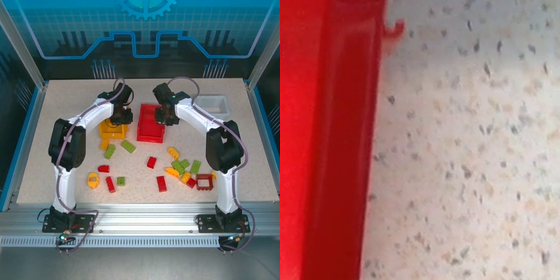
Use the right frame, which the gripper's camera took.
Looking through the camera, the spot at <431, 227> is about 17 cm away.
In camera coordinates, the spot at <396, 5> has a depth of 16 cm.
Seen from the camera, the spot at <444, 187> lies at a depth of 17 cm.
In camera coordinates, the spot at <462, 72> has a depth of 17 cm.
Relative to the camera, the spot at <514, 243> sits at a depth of 17 cm.
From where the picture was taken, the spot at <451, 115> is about 17 cm away.
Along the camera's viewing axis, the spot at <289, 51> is 16 cm out.
